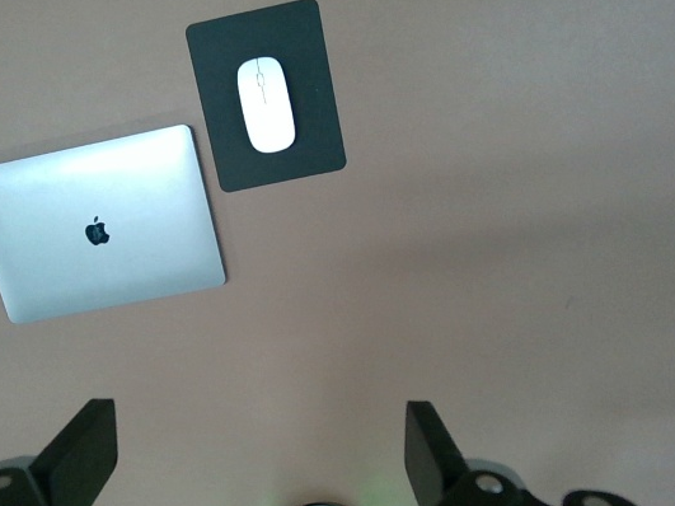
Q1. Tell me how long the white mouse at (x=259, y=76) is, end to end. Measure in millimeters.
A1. 111 millimeters

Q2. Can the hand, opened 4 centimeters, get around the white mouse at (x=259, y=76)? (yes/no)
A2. no

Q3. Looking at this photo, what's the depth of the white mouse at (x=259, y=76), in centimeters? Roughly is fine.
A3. 59 centimeters

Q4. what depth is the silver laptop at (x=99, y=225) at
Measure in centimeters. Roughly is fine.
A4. 64 centimeters

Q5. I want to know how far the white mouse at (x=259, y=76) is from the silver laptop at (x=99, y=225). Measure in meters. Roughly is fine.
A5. 0.28 meters

